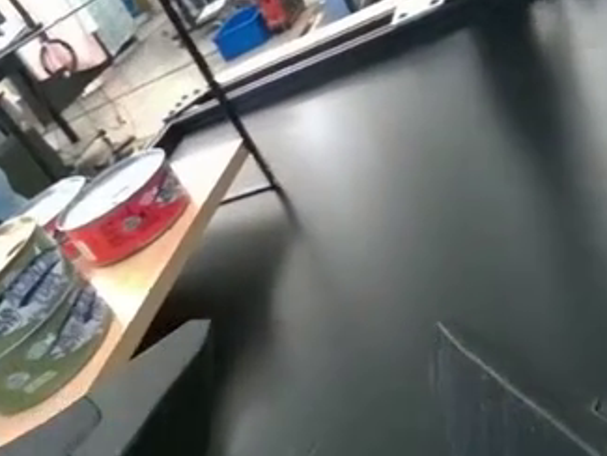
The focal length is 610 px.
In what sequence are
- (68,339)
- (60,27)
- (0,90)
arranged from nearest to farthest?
(68,339), (0,90), (60,27)

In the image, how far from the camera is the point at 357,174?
412 mm

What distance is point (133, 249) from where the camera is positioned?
1.217 feet

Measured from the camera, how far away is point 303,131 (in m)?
0.519

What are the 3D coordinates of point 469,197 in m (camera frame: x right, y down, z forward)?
(0.089, -0.016, 0.330)

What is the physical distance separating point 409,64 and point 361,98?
0.051m

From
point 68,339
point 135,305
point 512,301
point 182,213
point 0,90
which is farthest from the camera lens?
point 0,90

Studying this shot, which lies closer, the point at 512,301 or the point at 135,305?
the point at 512,301

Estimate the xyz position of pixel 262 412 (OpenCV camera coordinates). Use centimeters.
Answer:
(-1.9, 8.5, 27.5)

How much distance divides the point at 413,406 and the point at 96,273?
0.747 ft

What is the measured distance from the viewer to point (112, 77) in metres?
4.812

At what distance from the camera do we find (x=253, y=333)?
12.87 inches

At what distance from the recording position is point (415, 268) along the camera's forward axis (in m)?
0.304

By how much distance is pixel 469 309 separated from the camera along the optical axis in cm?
26.5

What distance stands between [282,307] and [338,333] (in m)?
0.049

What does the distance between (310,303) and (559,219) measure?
0.420ft

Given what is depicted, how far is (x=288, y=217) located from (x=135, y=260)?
0.106m

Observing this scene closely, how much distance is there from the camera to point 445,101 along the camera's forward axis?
431 millimetres

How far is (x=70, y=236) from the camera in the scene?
15.05 inches

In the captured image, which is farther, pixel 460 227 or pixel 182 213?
pixel 182 213

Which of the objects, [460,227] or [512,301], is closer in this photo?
[512,301]

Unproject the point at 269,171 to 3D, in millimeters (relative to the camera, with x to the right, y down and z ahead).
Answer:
(-26, -43, 462)

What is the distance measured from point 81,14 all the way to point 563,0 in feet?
14.734
